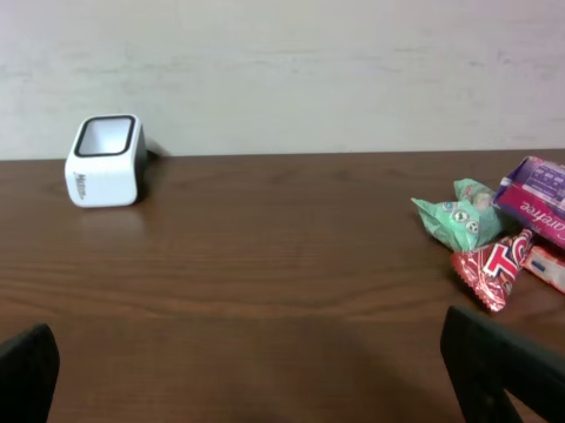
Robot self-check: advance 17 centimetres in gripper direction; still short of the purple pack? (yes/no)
Yes

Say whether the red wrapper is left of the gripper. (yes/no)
No

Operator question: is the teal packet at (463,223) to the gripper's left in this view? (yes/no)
No

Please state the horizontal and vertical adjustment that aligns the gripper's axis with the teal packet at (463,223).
Right by 21.4 centimetres, down by 9.3 centimetres

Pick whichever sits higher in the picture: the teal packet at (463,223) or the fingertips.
The teal packet at (463,223)

